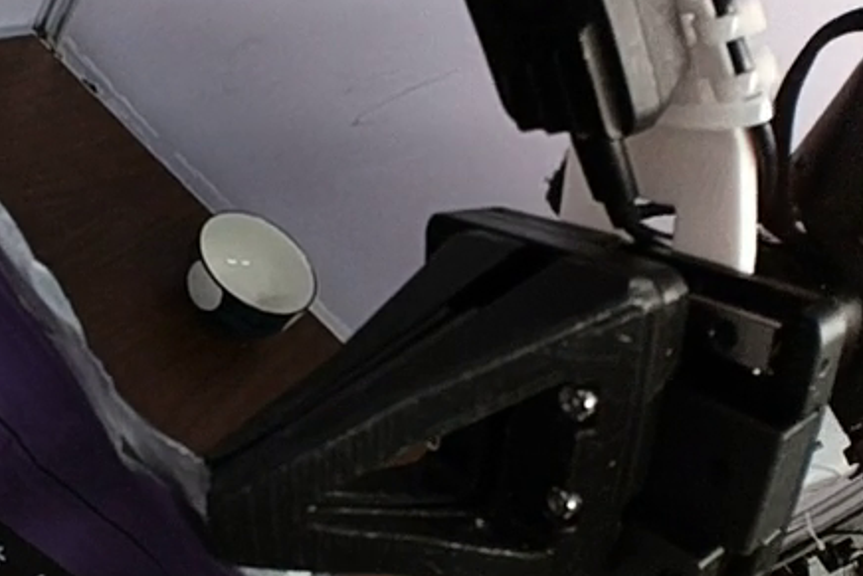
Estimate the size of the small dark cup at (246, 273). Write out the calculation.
True size: about 10.5 cm
Edge pixels: (201, 235), (297, 317)
Apparent size = sqrt((297 - 201)^2 + (317 - 235)^2) = 126 px
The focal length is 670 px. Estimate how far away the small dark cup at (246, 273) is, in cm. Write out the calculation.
Depth = focal length * true size / apparent size = 670 * 10.5 / 126 = 55.8 cm
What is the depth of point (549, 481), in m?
0.114
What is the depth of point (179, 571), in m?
0.118
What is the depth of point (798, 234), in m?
0.152
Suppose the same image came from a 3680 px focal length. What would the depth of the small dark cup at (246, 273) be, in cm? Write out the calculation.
Depth = focal length * true size / apparent size = 3680 * 10.5 / 126 = 306.7 cm
